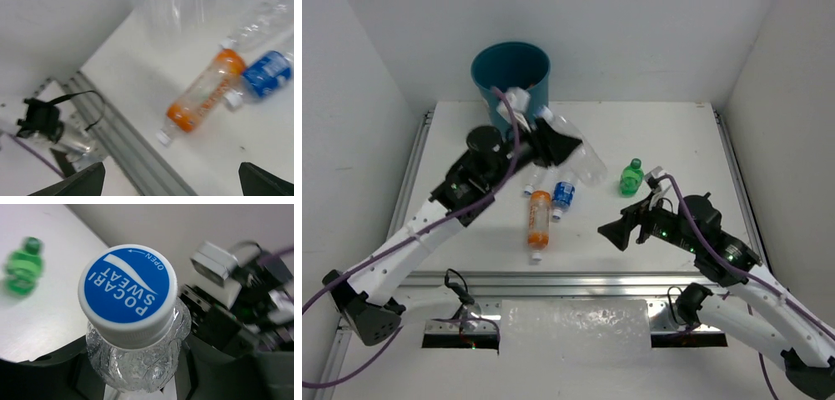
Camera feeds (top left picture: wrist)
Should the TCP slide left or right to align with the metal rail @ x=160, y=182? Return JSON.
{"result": "left"}

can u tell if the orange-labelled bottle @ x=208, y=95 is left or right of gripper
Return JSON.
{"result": "right"}

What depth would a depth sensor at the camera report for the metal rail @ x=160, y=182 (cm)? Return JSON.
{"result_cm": 44.8}

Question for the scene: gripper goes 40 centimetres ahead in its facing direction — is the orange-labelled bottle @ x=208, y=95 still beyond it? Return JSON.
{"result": false}

